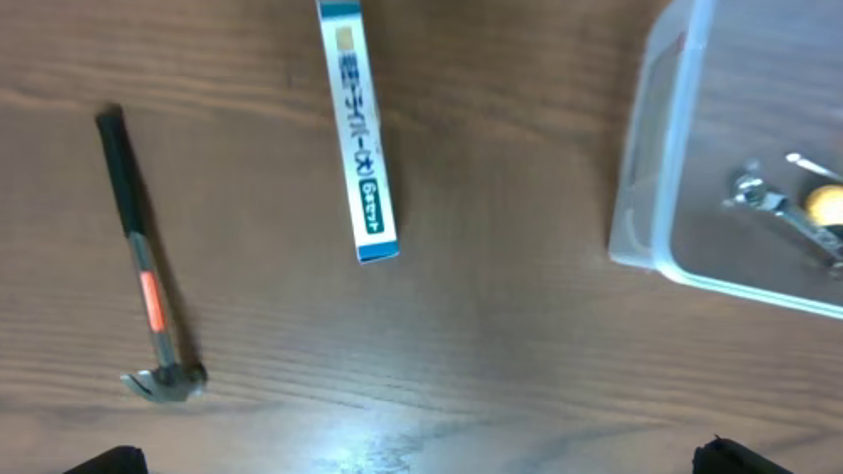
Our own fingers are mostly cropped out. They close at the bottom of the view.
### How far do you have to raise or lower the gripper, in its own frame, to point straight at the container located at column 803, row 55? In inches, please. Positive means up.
1.7

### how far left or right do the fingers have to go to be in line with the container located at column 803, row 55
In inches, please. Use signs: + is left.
-10.0

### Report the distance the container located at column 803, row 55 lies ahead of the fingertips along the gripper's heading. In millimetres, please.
320

